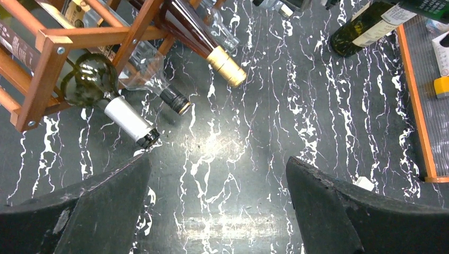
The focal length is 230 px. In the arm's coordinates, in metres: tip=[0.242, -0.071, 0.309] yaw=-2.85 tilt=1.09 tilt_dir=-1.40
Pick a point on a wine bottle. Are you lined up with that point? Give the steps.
Wine bottle: at (86, 84)
Going straight down, the gripper lands at: (184, 168)
Error right in the picture ≈ -0.128 m
Error up in the picture ≈ 0.092 m
Picture right, in the arm's axes = (cos(yaw), sin(yaw)) = (cos(-2.85), sin(-2.85)) = (-0.958, -0.287)
Picture up, in the arm's axes = (-sin(yaw), cos(yaw)) = (0.287, -0.958)
Move = error right × picture right + error up × picture up = -0.128 × (-0.958, -0.287) + 0.092 × (0.287, -0.958) = (0.149, -0.051) m
New position = tip + move = (0.242, -0.071) + (0.149, -0.051) = (0.391, -0.122) m
Distance to move = √(0.149² + (-0.051)²) = 0.157 m
Lined up (within 0.02 m)? 0.157 ≥ 0.02, so no
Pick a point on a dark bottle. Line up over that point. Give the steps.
Dark bottle: at (178, 19)
Going straight down, the gripper lands at: (184, 168)
Error right in the picture ≈ -0.024 m
Error up in the picture ≈ 0.204 m
Picture right, in the arm's axes = (cos(yaw), sin(yaw)) = (cos(-2.85), sin(-2.85)) = (-0.958, -0.287)
Picture up, in the arm's axes = (-sin(yaw), cos(yaw)) = (0.287, -0.958)
Move = error right × picture right + error up × picture up = -0.024 × (-0.958, -0.287) + 0.204 × (0.287, -0.958) = (0.082, -0.189) m
New position = tip + move = (0.242, -0.071) + (0.082, -0.189) = (0.324, -0.260) m
Distance to move = √(0.082² + (-0.189)²) = 0.206 m
Lined up before the move (within 0.02 m)? 0.206 ≥ 0.02, so no
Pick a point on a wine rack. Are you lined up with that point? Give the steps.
Wine rack: at (56, 41)
Going straight down, the gripper lands at: (184, 168)
Error right in the picture ≈ -0.133 m
Error up in the picture ≈ 0.106 m
Picture right, in the arm's axes = (cos(yaw), sin(yaw)) = (cos(-2.85), sin(-2.85)) = (-0.958, -0.287)
Picture up, in the arm's axes = (-sin(yaw), cos(yaw)) = (0.287, -0.958)
Move = error right × picture right + error up × picture up = -0.133 × (-0.958, -0.287) + 0.106 × (0.287, -0.958) = (0.158, -0.063) m
New position = tip + move = (0.242, -0.071) + (0.158, -0.063) = (0.400, -0.134) m
Distance to move = √(0.158² + (-0.063)²) = 0.170 m
Lined up (within 0.02 m)? 0.170 ≥ 0.02, so no
